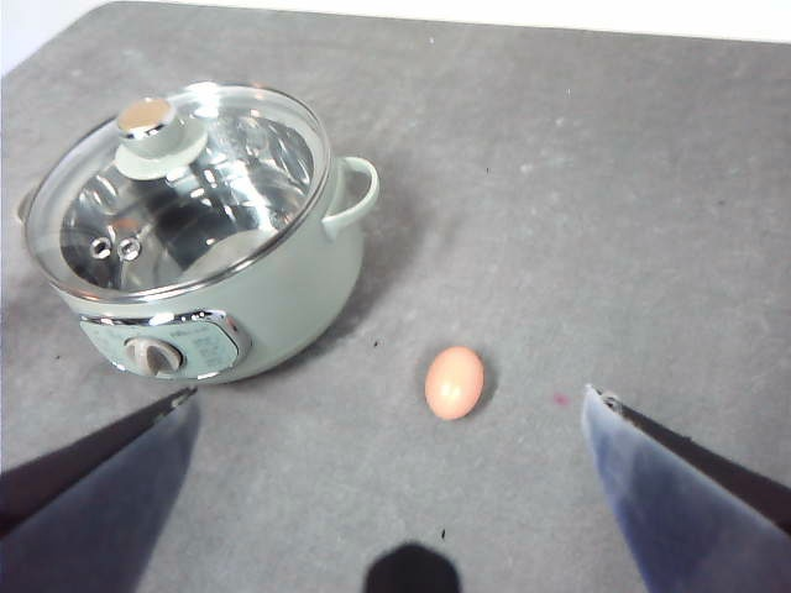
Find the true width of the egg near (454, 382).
0.045m
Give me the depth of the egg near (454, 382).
0.410m
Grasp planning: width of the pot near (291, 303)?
0.224m
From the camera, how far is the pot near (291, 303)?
0.421m
